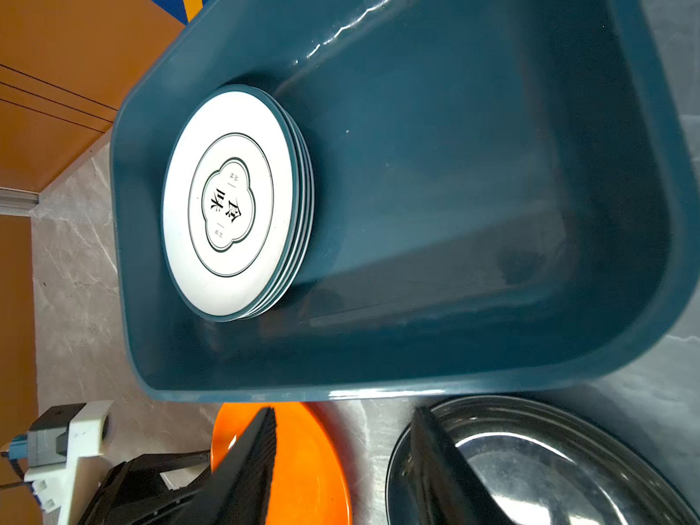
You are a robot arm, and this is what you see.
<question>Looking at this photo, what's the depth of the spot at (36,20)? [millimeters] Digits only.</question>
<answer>292</answer>
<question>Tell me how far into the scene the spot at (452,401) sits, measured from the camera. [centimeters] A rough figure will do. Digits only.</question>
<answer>17</answer>
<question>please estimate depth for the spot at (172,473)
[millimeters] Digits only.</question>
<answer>282</answer>
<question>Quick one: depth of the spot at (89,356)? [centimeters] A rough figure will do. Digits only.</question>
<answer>45</answer>
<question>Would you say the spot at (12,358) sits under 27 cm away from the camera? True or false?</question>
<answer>False</answer>
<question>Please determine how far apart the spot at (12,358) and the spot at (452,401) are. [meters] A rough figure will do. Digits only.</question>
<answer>0.82</answer>
